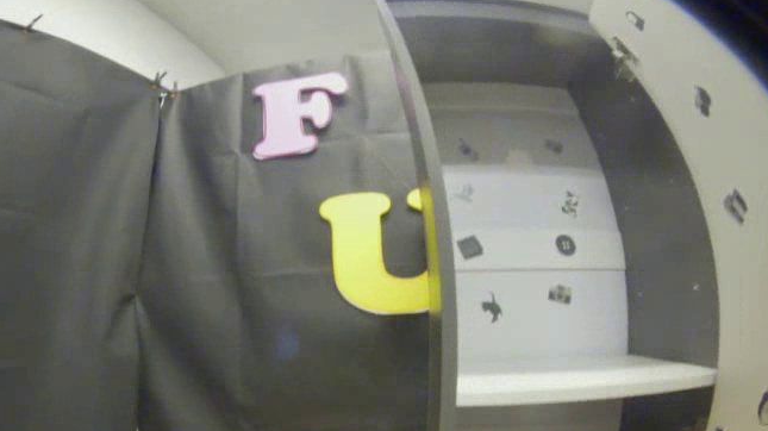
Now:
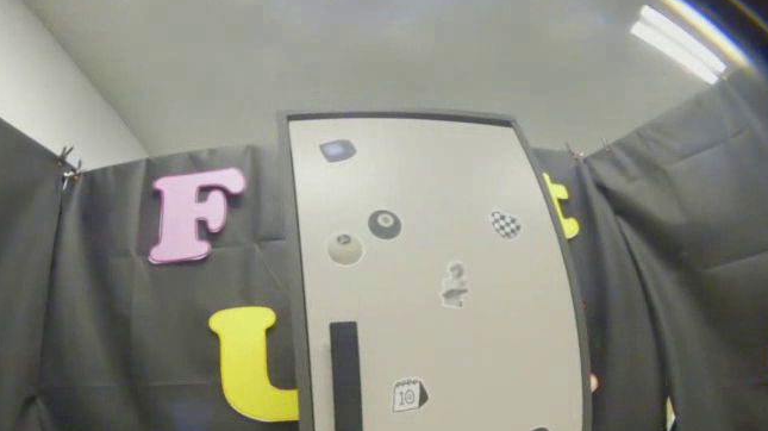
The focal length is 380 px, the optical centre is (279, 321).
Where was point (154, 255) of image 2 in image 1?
[259, 151]
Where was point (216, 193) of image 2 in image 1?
[318, 94]
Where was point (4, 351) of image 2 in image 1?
[100, 250]
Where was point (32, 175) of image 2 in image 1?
[128, 94]
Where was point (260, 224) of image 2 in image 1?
[367, 119]
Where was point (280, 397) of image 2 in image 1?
[398, 286]
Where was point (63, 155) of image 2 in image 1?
[157, 79]
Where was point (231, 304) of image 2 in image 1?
[343, 191]
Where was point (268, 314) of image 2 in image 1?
[383, 200]
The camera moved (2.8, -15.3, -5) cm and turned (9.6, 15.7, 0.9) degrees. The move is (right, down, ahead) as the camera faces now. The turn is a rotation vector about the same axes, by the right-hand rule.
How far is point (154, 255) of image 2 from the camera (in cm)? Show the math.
Match in image 1: (259, 151)
Lens distortion: too large to triangulate
Estimated depth ≈ 104.1 cm
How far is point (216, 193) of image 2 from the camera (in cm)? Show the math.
Match in image 1: (318, 94)
Lens distortion: too large to triangulate
Estimated depth ≈ 108.6 cm
